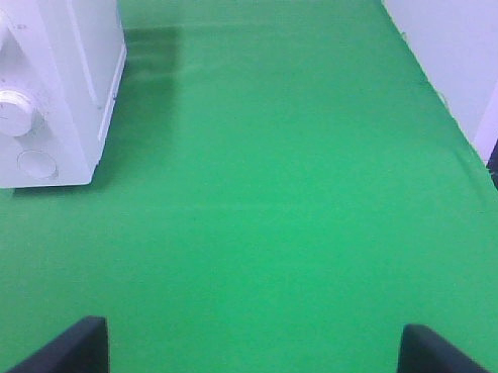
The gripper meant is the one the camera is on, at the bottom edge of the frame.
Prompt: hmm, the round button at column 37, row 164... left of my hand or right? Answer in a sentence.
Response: Aligning the TCP with the round button at column 37, row 164 requires a shift to the left.

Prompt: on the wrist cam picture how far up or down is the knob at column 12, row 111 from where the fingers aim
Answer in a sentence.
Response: The up/down offset of the knob at column 12, row 111 from the tool axis, in the end effector's frame, is 0.2 inches up.

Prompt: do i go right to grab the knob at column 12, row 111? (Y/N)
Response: N.

